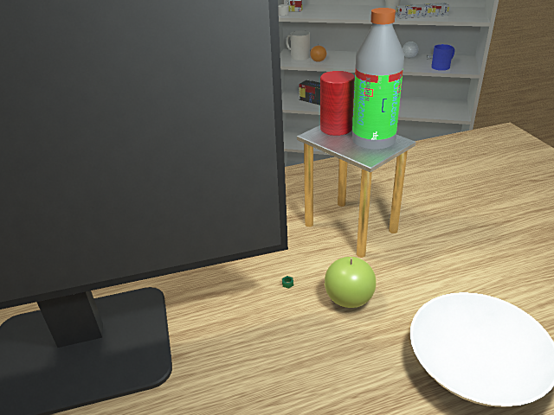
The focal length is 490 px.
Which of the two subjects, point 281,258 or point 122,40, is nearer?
point 122,40

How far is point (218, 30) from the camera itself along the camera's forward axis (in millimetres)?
454

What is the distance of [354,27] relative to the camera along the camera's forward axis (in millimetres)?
2113

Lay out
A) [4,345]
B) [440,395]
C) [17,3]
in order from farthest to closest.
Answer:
1. [4,345]
2. [440,395]
3. [17,3]

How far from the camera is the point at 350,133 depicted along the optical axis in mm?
738

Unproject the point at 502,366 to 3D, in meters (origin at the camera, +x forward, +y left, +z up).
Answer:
(0.580, -0.267, -0.188)

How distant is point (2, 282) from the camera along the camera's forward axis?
541mm

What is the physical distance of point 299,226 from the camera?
829 mm

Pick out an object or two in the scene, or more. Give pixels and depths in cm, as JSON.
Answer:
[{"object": "cylinder", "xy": [337, 102], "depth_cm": 70.2}, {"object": "monitor", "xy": [88, 177], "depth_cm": 50.0}, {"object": "bottle", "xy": [377, 83], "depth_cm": 64.0}, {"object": "bowl", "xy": [485, 349], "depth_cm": 60.0}]

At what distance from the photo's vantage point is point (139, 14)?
429 mm

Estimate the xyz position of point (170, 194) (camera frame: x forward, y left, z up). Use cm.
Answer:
(53.5, 11.6, 1.5)

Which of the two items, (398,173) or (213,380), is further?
(398,173)

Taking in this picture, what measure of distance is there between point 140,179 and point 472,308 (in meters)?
0.437

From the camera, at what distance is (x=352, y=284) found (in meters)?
0.633

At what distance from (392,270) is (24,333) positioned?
515mm

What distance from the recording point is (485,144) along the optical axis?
1.031 meters

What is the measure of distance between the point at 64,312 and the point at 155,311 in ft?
0.385

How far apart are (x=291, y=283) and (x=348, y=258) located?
3.80 inches
